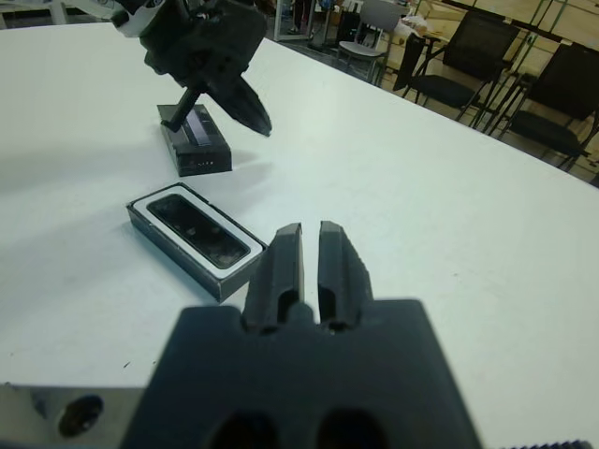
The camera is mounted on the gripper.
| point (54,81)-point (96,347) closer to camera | Point (96,347). |
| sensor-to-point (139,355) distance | 16 centimeters. |
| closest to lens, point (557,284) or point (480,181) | Point (557,284). |
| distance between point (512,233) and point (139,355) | 38 centimeters. |
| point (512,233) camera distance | 32 centimeters. |
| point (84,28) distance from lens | 54 centimeters. |
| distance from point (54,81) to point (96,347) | 41 centimeters. |
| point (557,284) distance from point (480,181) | 18 centimeters. |
